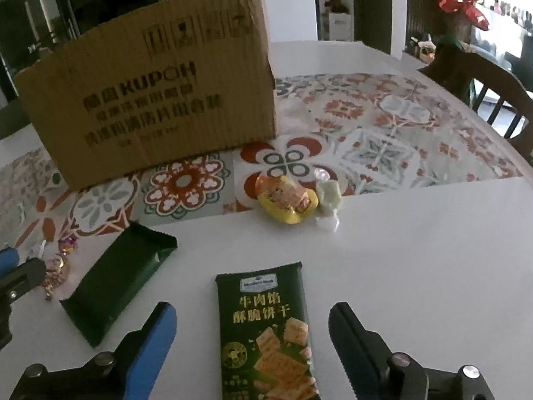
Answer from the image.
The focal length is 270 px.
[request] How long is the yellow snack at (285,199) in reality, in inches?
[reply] 1.7 inches
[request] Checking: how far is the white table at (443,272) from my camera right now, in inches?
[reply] 5.5 inches
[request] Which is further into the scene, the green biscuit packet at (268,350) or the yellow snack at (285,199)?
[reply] The yellow snack
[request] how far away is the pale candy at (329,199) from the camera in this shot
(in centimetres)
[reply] 17.8 centimetres
